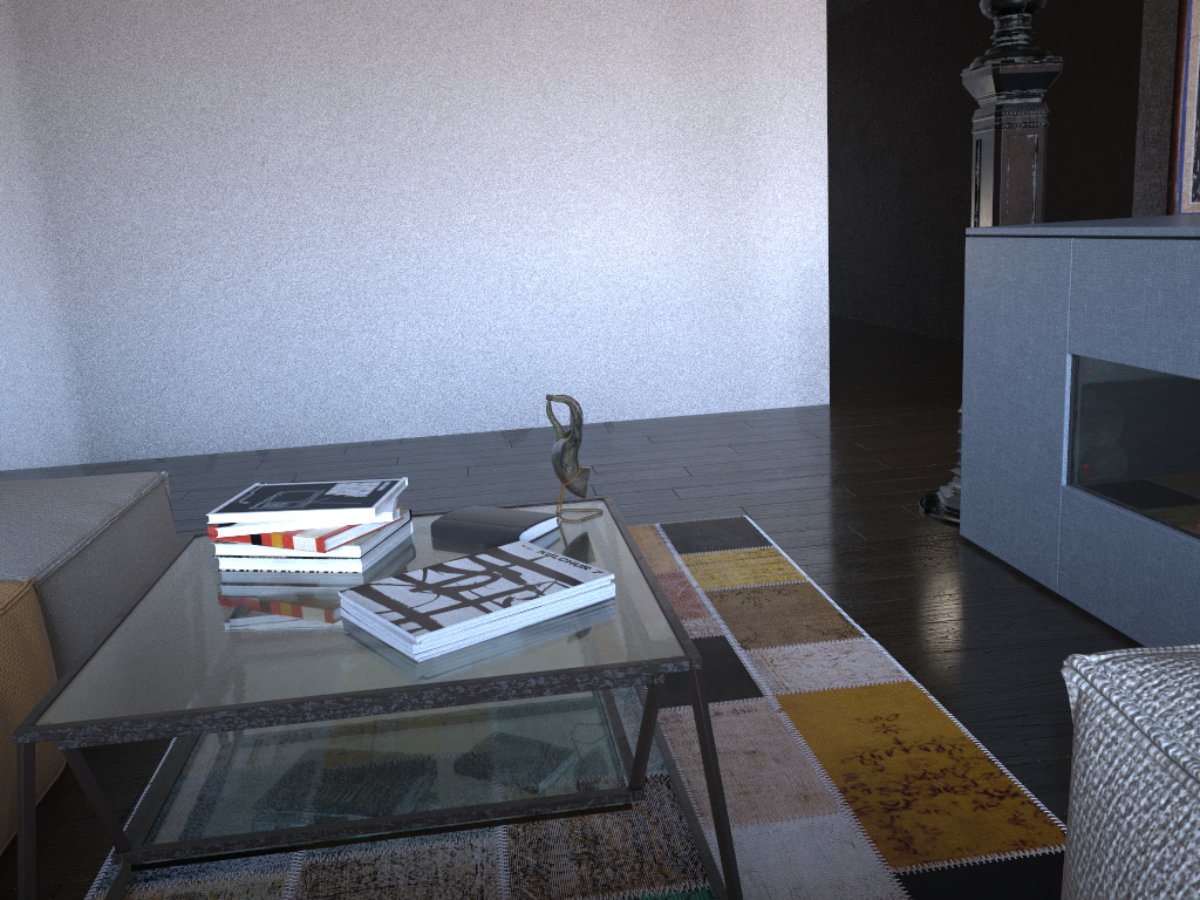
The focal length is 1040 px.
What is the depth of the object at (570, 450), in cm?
180.8
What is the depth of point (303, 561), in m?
1.70
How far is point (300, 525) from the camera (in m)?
1.68
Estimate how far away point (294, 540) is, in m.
1.69
